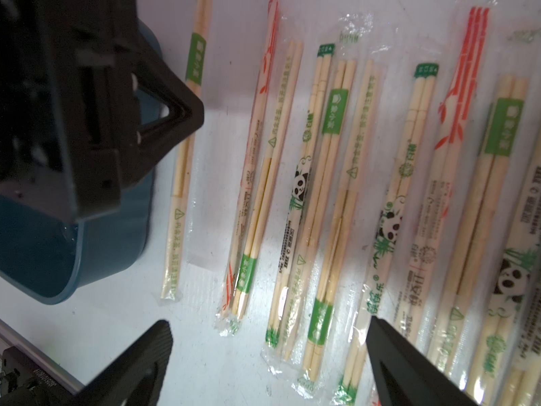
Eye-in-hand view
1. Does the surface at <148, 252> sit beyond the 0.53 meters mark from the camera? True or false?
false
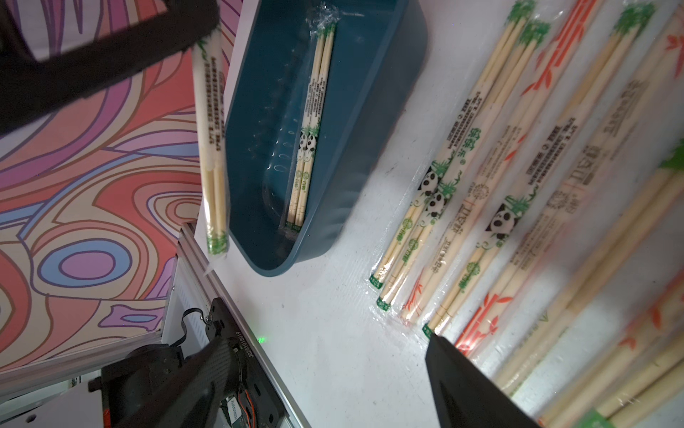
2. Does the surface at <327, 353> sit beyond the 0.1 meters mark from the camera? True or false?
true
